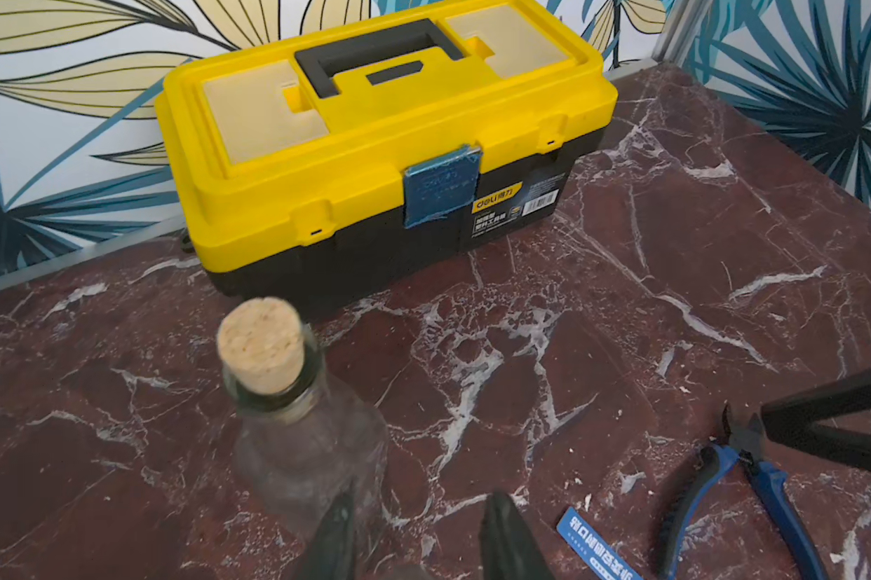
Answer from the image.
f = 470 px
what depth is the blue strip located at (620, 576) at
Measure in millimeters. approx. 335 mm
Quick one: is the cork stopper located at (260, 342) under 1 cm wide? no
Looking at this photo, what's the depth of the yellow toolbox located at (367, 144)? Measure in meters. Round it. approx. 0.32 m
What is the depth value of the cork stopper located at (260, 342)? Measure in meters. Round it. approx. 0.13 m
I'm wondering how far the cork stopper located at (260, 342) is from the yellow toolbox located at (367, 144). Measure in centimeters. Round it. approx. 21 cm
